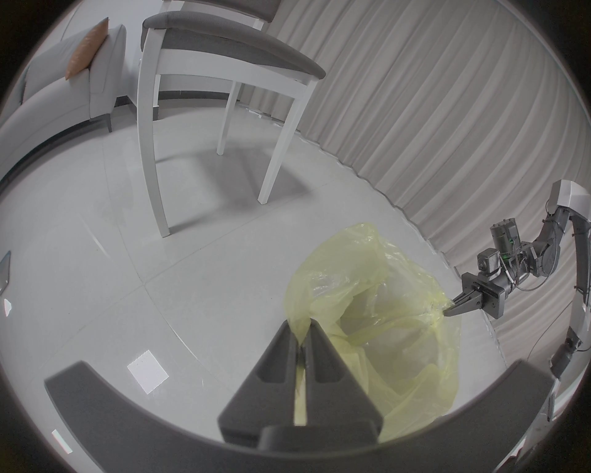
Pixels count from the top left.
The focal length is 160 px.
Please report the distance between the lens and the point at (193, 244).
Approximately 36.2 centimetres
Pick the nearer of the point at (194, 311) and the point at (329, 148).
The point at (194, 311)
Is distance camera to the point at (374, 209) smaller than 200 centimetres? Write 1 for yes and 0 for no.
1
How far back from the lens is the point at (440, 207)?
Approximately 97.4 centimetres
